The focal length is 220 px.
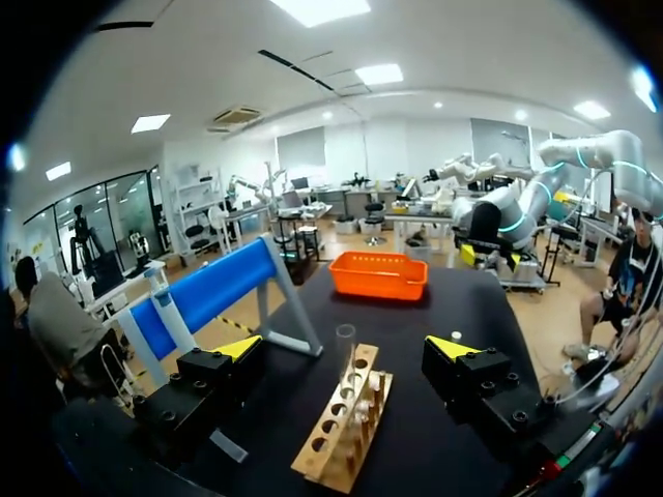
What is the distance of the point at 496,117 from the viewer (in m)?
3.228

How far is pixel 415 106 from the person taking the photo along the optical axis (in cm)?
348.8

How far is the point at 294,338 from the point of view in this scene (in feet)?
1.680

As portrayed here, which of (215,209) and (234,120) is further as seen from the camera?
(234,120)

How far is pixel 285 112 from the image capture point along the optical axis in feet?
11.653

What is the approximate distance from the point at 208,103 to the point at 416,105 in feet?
12.383

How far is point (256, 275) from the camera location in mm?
347

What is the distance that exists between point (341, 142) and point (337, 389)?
5747mm

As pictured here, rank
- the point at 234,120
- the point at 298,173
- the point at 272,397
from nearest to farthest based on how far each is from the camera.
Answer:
1. the point at 272,397
2. the point at 234,120
3. the point at 298,173

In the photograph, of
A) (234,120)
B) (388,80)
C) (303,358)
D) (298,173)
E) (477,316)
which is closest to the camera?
(303,358)

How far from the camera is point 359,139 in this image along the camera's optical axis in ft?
15.991

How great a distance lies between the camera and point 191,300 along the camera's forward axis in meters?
0.237

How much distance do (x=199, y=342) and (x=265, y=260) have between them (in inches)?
68.23

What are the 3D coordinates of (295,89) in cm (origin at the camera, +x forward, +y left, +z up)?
(258.9, 71.2, 261.3)

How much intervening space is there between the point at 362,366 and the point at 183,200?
490.0cm

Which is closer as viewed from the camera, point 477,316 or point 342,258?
point 477,316

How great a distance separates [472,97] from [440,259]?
2.959 meters

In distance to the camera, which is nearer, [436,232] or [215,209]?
[215,209]

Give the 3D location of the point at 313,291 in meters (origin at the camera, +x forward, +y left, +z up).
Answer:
(0.720, 0.095, -0.107)

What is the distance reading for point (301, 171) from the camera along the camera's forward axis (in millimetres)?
5782

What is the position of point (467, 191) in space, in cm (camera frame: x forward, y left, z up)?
(399.0, -268.1, 145.5)

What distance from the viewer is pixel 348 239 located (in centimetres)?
372.8

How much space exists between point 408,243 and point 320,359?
2343 mm
